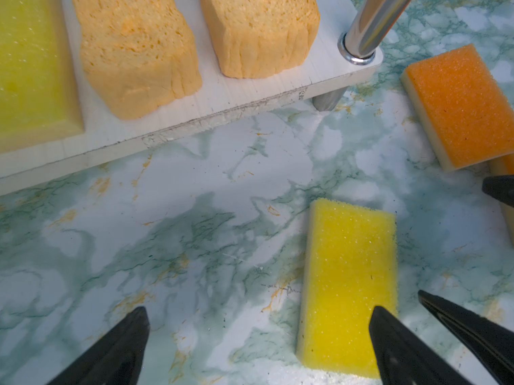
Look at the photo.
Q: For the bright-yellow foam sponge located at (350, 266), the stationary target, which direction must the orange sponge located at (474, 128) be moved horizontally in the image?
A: Left.
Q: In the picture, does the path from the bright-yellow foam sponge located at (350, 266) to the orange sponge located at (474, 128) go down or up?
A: Up.
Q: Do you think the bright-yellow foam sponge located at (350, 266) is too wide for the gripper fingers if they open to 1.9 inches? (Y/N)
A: Y.
